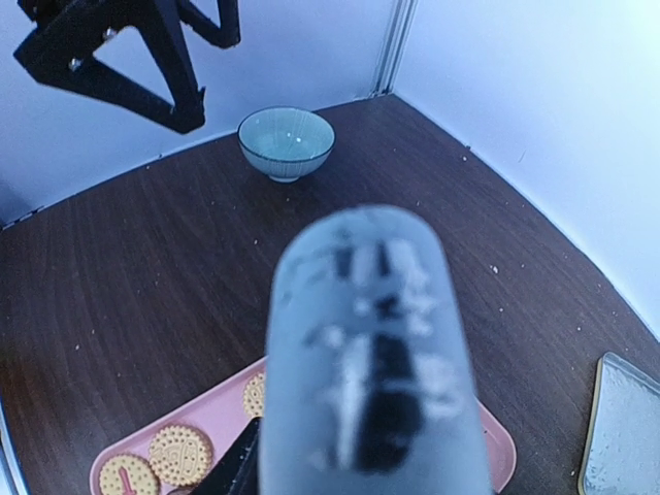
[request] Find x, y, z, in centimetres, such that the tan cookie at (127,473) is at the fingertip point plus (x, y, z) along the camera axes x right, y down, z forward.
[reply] [-15.7, 11.7, 9.8]
